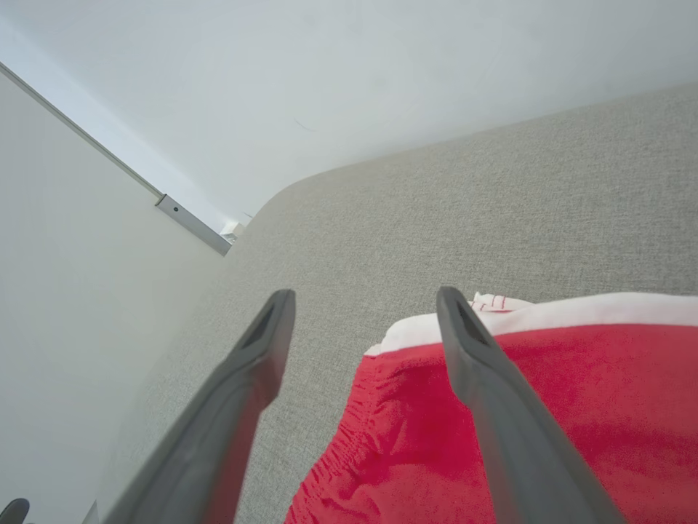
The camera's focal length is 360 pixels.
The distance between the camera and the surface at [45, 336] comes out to 86.4 cm.
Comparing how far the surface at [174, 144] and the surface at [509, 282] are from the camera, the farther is the surface at [174, 144].
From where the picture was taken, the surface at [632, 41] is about 33.7 cm away.
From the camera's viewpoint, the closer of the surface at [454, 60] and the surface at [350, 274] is the surface at [350, 274].
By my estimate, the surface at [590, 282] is 17.2 cm from the camera.
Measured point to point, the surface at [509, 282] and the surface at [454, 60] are 35.1 cm apart.
